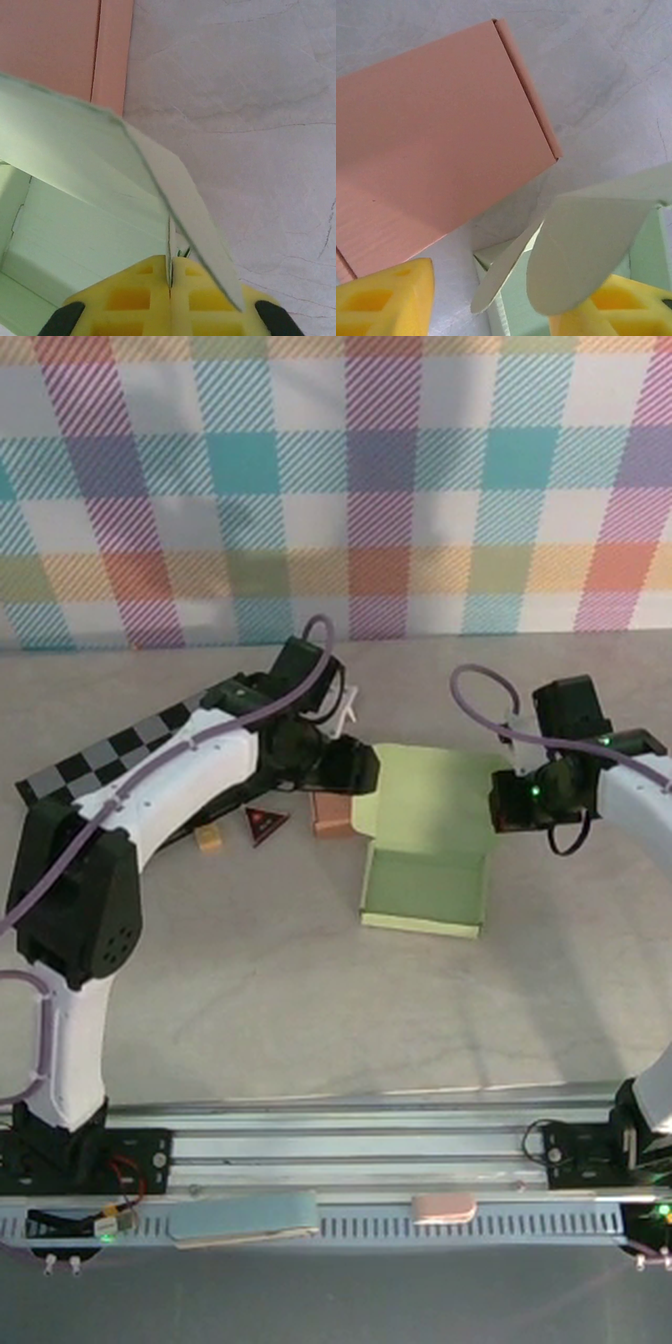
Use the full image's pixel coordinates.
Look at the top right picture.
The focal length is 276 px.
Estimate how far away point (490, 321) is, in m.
0.211
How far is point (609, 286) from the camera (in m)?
0.070
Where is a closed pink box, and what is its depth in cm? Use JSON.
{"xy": [407, 133], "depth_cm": 15.1}
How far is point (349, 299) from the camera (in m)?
0.066
